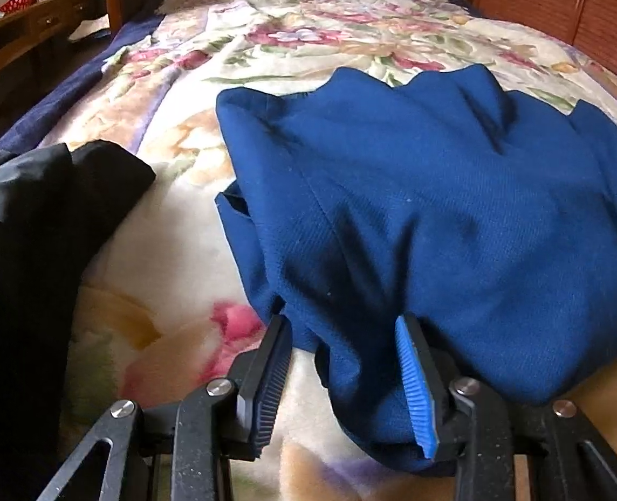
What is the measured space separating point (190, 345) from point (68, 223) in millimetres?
101

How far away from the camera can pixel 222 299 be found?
0.165 metres

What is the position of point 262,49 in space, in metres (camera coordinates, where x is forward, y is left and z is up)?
(0.468, 0.082, 0.326)

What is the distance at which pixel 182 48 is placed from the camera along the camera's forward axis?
0.530 meters

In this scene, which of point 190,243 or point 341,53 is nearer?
point 190,243

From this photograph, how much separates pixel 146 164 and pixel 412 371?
0.231m

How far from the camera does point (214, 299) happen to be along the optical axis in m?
0.165

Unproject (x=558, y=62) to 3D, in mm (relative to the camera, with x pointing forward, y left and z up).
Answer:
(589, -648, 504)

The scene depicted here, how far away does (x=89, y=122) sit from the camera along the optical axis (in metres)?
0.312

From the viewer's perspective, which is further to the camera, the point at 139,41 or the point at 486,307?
the point at 139,41

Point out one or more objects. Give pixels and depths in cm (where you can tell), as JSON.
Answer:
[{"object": "black jacket", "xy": [0, 259]}, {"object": "floral bed cover", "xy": [297, 21], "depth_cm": 64.4}, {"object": "desk", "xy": [0, 40]}, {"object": "dark blue garment", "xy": [448, 216], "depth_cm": 12.0}]

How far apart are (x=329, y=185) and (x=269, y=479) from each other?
0.117 metres

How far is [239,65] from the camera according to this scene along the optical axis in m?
0.410

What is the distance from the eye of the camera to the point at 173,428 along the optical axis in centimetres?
6.8

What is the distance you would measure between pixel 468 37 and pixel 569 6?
24.87 inches

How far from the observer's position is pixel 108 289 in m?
0.165

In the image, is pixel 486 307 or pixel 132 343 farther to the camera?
pixel 132 343

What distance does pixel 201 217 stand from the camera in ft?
0.671
